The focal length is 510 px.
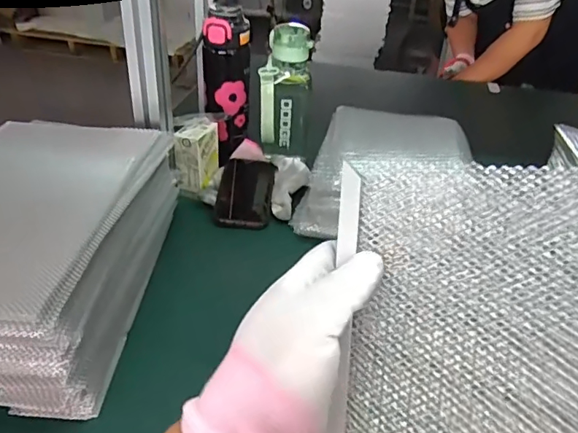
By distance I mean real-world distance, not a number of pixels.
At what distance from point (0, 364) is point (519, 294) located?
1.340ft

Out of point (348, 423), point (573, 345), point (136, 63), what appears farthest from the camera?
point (136, 63)

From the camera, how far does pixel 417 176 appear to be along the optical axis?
0.290 metres

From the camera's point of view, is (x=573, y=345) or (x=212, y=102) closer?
(x=573, y=345)

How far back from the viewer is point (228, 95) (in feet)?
2.626

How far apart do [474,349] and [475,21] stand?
145.5cm

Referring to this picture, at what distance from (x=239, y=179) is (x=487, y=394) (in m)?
0.712

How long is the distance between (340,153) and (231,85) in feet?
0.676

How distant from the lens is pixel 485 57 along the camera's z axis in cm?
135.2

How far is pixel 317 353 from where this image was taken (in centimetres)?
23.8

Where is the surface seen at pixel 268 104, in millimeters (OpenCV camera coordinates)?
(-32, -179, 810)

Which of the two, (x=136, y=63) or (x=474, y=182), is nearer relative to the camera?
(x=474, y=182)

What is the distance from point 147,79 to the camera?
673 mm

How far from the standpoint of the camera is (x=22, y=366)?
424 mm

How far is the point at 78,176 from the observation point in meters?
0.620

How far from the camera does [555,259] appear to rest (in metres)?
0.254

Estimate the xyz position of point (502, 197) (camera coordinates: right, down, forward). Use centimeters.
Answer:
(11.4, -1.0, 27.0)

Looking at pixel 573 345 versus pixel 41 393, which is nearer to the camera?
pixel 573 345

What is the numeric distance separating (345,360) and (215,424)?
0.079 m

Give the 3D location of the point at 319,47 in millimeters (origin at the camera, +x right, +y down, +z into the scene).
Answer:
(162, -904, 2711)

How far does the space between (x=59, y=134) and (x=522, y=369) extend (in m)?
0.578

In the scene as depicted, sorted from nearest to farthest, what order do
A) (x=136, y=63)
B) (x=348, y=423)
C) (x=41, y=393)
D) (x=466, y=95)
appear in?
(x=348, y=423), (x=41, y=393), (x=136, y=63), (x=466, y=95)

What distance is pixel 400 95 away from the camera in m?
1.369
